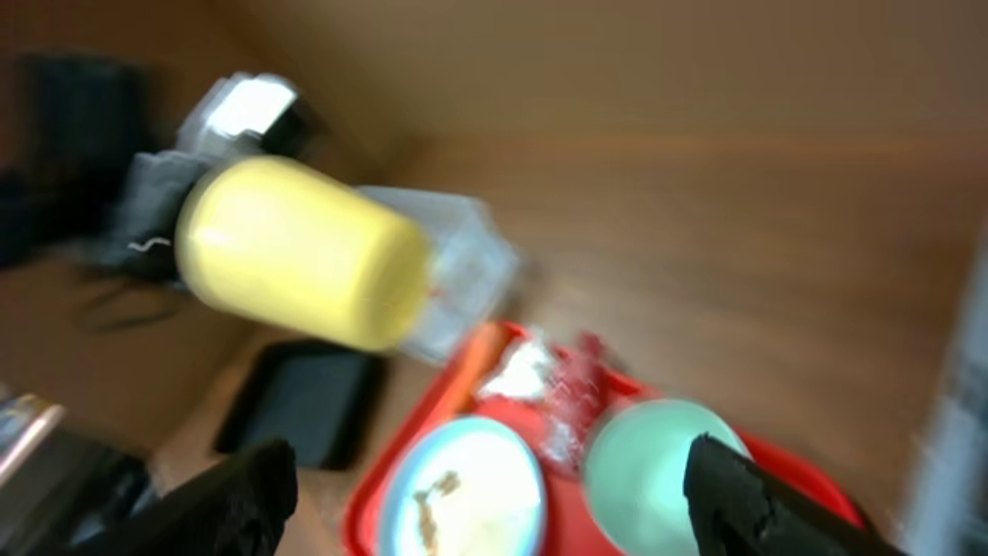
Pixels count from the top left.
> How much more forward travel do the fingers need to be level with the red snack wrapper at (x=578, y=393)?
30.5 cm.
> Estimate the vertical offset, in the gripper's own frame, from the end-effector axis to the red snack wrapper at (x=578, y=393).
Down: 21.9 cm.
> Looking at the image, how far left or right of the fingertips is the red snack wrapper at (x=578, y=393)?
Right: 8.0 cm.
